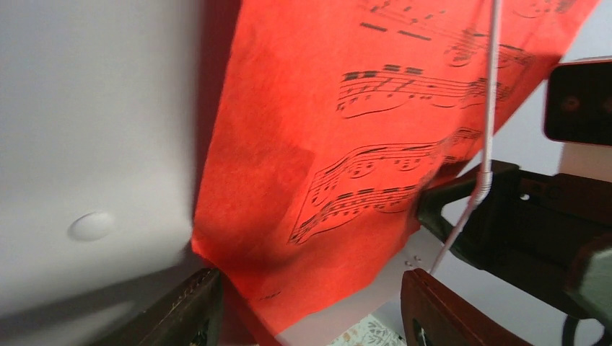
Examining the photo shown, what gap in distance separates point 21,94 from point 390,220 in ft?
0.443

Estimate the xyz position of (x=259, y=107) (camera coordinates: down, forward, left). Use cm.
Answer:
(-1.4, 6.9, 1.1)

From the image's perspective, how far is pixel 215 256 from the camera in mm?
89

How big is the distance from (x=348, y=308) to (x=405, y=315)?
6.0 centimetres

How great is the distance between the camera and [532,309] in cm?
64.4

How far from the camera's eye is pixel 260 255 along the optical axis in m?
0.096

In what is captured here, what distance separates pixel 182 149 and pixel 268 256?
0.046 metres

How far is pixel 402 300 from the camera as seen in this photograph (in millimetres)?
95

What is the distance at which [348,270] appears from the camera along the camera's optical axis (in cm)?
14.1

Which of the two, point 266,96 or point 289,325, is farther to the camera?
point 289,325

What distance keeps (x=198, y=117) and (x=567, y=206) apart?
187 mm

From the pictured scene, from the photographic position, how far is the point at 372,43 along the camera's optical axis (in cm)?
8.2

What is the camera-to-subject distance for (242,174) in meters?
0.076

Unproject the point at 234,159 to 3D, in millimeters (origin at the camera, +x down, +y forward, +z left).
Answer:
(-3, 73, 17)

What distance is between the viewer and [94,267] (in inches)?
2.76

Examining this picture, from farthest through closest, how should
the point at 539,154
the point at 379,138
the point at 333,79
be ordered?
1. the point at 539,154
2. the point at 379,138
3. the point at 333,79

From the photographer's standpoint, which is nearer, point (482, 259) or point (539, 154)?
point (482, 259)
